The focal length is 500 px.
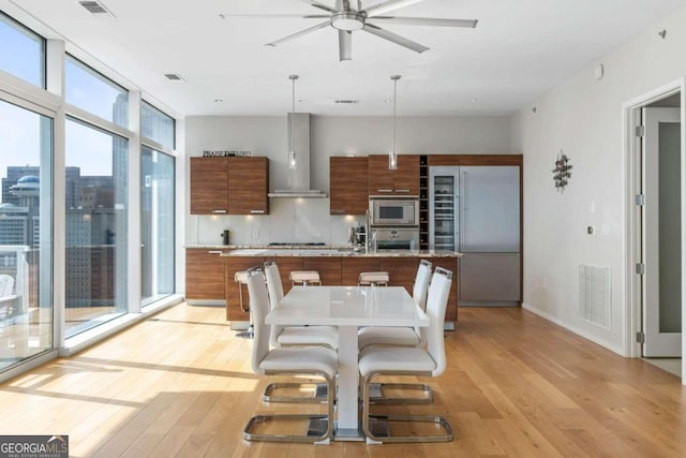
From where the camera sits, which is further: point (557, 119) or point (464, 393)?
point (557, 119)

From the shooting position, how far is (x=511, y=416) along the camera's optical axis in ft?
10.3

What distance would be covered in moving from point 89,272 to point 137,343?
36.6 inches

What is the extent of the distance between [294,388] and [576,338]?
3.35 m

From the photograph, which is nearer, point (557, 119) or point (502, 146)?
point (557, 119)

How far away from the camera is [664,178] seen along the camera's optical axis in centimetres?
467

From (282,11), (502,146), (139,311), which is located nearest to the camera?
(282,11)

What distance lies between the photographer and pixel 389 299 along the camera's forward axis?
3295mm

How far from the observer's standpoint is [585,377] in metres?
4.01

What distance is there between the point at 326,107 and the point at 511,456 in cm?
590

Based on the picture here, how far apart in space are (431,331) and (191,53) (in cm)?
383

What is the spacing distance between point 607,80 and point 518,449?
3.97 m

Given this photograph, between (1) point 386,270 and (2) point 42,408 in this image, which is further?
(1) point 386,270

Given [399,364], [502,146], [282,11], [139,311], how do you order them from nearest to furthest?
[399,364] < [282,11] < [139,311] < [502,146]

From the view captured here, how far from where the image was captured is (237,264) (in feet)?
18.9

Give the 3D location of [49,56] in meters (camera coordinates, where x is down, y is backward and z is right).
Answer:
(-1.59, -4.58, -2.70)

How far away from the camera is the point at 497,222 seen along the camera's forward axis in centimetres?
741

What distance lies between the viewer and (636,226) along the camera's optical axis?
4621 millimetres

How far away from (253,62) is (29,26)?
6.70 ft

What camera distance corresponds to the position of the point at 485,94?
21.9ft

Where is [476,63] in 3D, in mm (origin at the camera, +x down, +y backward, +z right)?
(-1776, -5344, 1436)

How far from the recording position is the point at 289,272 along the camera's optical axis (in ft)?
18.8

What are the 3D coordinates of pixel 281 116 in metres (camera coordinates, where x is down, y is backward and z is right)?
(-1.82, -8.04, -1.00)
